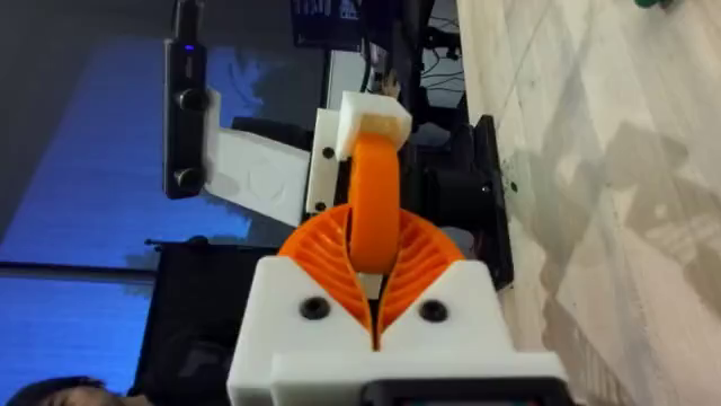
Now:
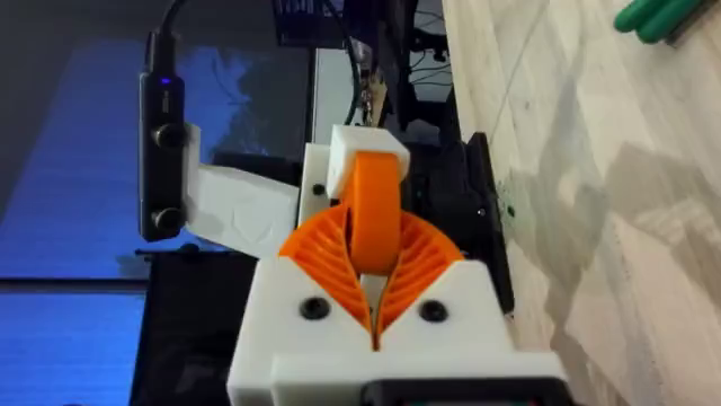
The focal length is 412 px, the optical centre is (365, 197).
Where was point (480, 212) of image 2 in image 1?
[484, 189]
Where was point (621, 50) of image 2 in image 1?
[621, 21]
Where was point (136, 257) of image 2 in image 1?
[147, 247]
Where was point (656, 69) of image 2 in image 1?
[653, 36]
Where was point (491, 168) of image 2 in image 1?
[497, 148]
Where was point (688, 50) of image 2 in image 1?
[680, 12]
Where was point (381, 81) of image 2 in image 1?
[394, 83]
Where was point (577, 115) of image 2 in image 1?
[579, 88]
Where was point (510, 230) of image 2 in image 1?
[512, 205]
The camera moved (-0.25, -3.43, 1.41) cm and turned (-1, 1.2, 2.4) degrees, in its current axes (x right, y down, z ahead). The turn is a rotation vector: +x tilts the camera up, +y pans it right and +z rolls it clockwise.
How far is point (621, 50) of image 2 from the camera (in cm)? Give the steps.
In image 1: (621, 21)
Lens distortion: small
Corrected for the turn = (621, 21) rotated by (1, -1.2, -2.4) degrees = (603, 4)
Disparity in y = 4 − 50 = -46 px
Pixels from centre = 4 − 197 = -193 px
Depth = (focal length × move down − pixels from centre × move ahead) / disparity = (412 × (-3.43) − (-193) × 1.41) / (-46) = (-1413.16 − (-272.13)) / (-46) = -1141.03 / (-46) = 24.8 cm
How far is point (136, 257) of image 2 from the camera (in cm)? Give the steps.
In image 1: (147, 247)
Lens distortion: small
Corrected for the turn = (147, 247) rotated by (1, -1.2, -2.4) degrees = (138, 250)
Disparity in y = 250 − 257 = -7 px, too small to triangulate
Depth by eye ≈ 221.9 cm
